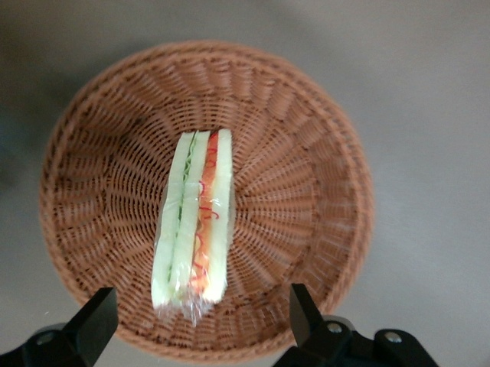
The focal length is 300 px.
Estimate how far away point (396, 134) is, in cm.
30.2
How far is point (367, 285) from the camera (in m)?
0.329
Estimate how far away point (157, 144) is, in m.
0.281
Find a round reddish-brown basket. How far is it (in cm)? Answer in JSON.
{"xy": [303, 225], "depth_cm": 30.5}
